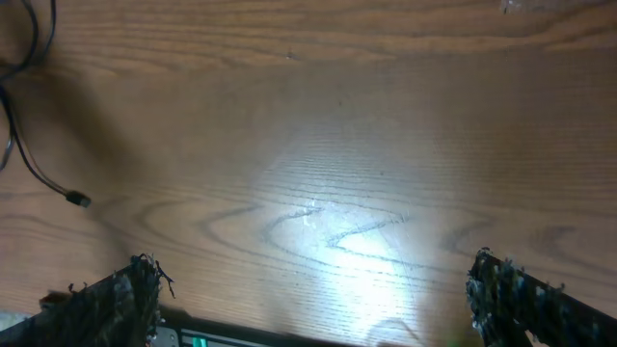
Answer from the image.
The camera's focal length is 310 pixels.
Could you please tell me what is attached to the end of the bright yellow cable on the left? The cable on the left is actually dark rather than bright yellow, and it has a small black connector at its end.
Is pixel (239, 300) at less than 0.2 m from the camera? No
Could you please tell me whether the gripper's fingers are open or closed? The gripper's fingers are open, with a wide gap between them.
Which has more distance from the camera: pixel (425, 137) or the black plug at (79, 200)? The black plug at (79, 200)
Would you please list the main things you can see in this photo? I can see a wooden surface, a dark cable with a connector at its end, two dark gripper fingers, part of a dark-edged object at the bottom left, and a bit of something pale at the top right.
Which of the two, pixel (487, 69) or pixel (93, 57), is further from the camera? Pixel (93, 57)
